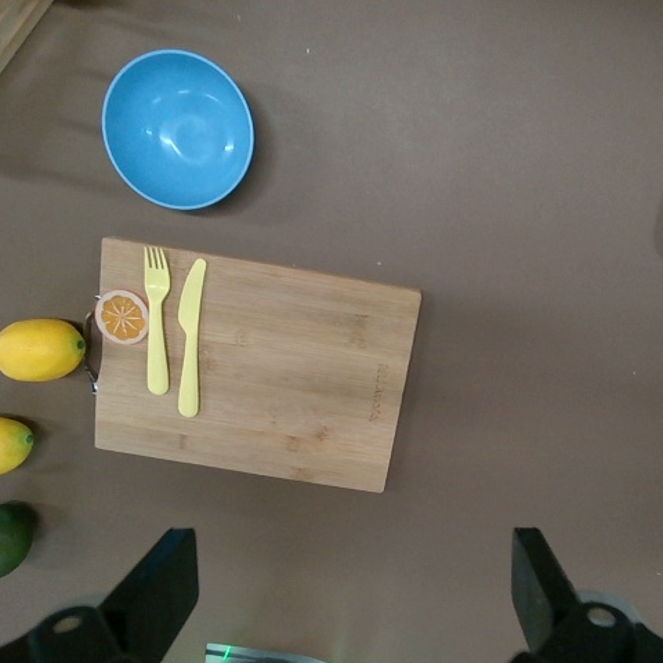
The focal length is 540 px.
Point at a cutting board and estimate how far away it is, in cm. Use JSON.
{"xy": [304, 351], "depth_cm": 56.9}
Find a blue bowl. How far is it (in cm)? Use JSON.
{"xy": [178, 125], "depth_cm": 50.9}
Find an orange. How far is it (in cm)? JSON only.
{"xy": [123, 311], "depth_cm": 55.3}
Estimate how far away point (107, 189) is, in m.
0.538
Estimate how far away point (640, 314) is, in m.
0.576
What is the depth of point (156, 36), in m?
0.502
